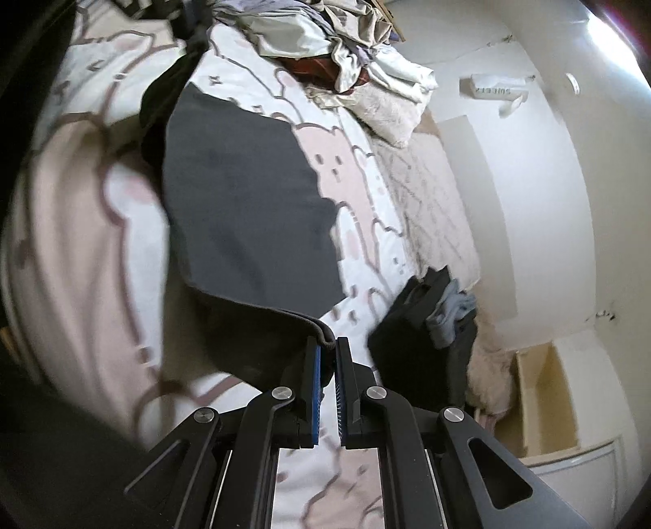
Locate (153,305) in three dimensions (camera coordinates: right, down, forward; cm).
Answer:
(-14.4, 2.1, 17.0)

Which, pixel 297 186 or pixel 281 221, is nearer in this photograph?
pixel 281 221

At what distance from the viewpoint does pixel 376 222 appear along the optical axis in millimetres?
616

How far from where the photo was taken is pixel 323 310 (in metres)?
0.36

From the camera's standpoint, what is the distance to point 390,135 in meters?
0.70

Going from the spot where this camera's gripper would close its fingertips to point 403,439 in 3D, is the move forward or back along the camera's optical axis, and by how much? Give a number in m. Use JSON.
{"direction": "back", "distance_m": 0.077}

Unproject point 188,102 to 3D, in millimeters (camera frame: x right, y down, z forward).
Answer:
(-166, -211, 209)

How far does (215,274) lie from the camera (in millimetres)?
224

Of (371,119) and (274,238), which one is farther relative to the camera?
(371,119)

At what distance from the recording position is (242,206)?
0.27 m

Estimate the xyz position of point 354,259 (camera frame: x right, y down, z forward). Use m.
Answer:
(0.051, -0.039, 0.481)

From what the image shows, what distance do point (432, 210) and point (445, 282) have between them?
36.4 centimetres

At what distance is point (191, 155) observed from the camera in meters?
0.22

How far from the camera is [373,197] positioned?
0.63 metres

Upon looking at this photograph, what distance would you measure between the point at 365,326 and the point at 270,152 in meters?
0.34

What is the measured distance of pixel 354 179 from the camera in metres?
0.56

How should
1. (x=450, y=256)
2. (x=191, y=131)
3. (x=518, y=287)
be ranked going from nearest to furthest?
(x=191, y=131) → (x=450, y=256) → (x=518, y=287)

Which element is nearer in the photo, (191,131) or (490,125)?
(191,131)

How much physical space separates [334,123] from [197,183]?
19.01 inches

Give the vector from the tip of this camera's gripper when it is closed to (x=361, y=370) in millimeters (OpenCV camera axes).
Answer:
(13, 0, -34)

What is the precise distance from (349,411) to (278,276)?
242 millimetres

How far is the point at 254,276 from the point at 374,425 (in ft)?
0.74

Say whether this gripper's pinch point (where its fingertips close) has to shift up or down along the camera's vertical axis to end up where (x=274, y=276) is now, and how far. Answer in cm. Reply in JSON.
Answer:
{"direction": "up", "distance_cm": 4.1}

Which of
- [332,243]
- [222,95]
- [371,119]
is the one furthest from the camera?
[371,119]

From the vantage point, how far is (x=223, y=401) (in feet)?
0.65

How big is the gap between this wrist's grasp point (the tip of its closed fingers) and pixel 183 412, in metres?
0.15

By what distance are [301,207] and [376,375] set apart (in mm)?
329
